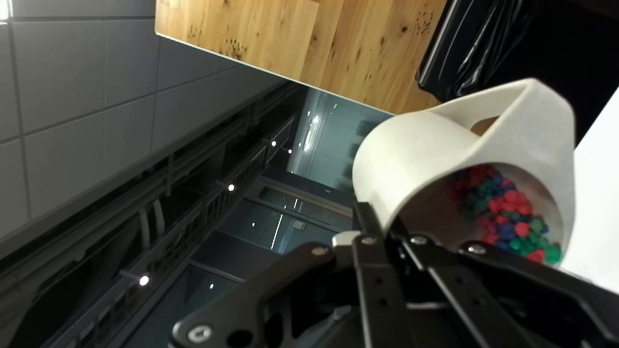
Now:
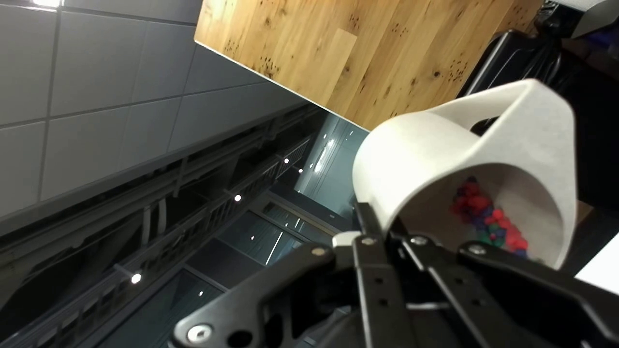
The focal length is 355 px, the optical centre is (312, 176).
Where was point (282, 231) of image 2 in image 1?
[282, 213]
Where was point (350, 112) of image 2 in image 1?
[325, 82]
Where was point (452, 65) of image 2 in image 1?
[418, 18]
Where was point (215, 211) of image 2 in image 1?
[212, 204]
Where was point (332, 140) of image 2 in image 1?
[317, 116]
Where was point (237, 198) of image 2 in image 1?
[230, 188]
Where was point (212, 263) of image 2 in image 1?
[217, 255]
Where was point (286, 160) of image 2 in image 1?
[274, 143]
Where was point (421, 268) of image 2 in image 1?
on the gripper
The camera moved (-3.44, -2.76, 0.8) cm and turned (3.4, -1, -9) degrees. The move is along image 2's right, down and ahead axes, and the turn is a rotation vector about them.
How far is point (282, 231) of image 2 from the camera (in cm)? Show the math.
In image 1: (282, 213)
Lens distortion: small
Corrected for the turn = (282, 213) rotated by (-3.4, 1, 9) degrees = (281, 230)
Shift in x = 281 - 282 = -1 px, too small to triangulate
Depth ~ 607.5 cm
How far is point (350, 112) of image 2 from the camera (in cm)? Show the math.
In image 1: (325, 82)
Lens distortion: small
Corrected for the turn = (325, 82) rotated by (-3.4, 1, 9) degrees = (344, 108)
Shift in x = 344 - 350 = -6 px, too small to triangulate
Depth ~ 186.3 cm
